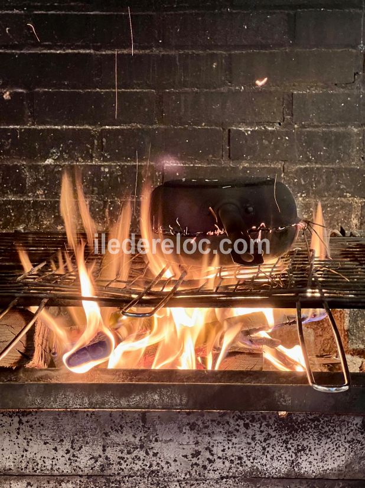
- closer: the sooty brick near (226, 29) or the blackened cast iron pot: The blackened cast iron pot.
- max dimension of the blackened cast iron pot: 8 inches.
- the sooty brick near (226, 29) span: 9 inches.
- farther item, the grill handle near (339, 349) vs the burning log near (90, 352): The burning log.
- spatial distance the blackened cast iron pot near (226, 216) to the sooty brick near (226, 29): 21 inches.
